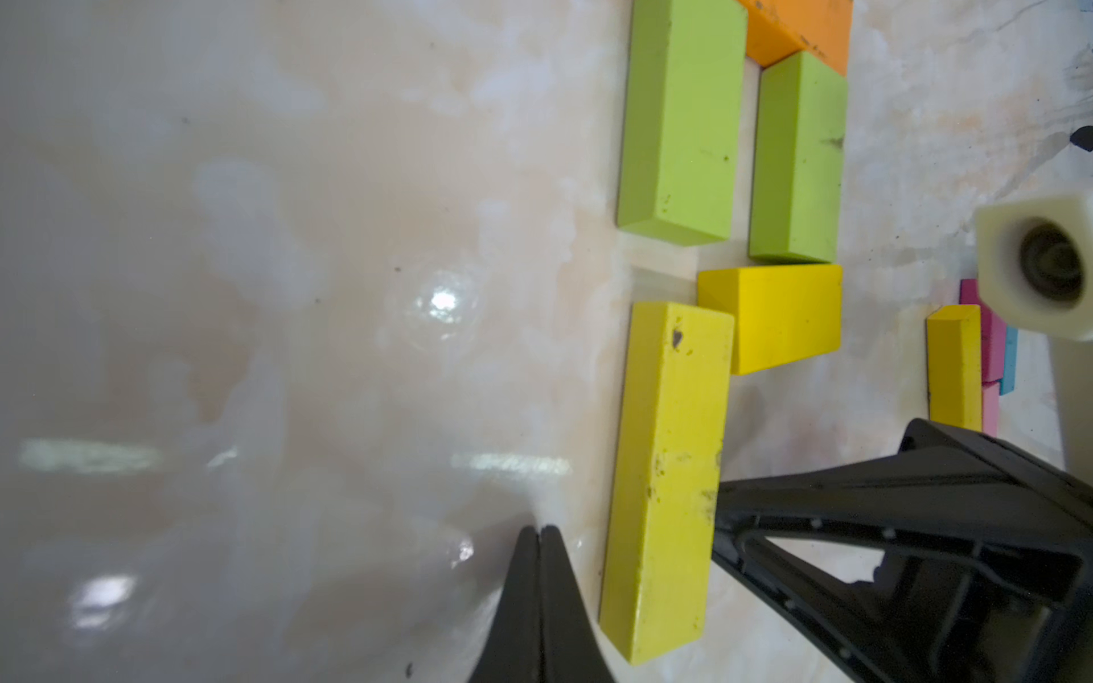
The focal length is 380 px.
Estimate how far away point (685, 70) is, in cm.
9.6
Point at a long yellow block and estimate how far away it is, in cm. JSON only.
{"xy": [665, 473], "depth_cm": 9.6}
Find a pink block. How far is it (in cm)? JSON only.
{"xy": [991, 330], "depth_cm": 23.2}
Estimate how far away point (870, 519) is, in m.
0.10
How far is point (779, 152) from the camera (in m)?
0.13
